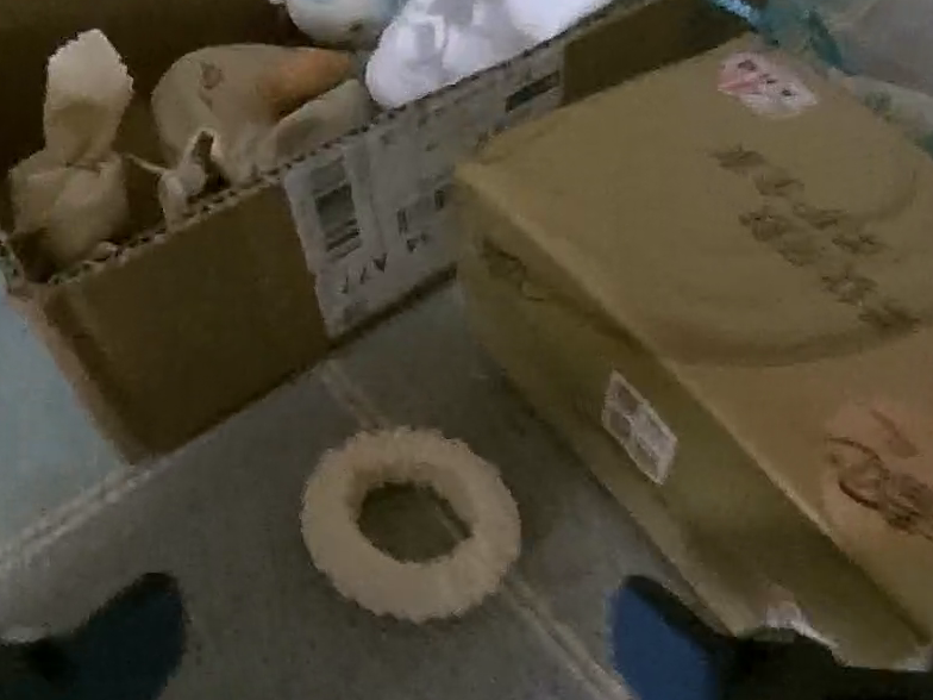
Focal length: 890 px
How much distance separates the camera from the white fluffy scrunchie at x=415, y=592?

17.7 cm

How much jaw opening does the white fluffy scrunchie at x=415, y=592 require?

4.6 cm

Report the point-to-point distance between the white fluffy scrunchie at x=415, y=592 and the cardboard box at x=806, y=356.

8.9 cm

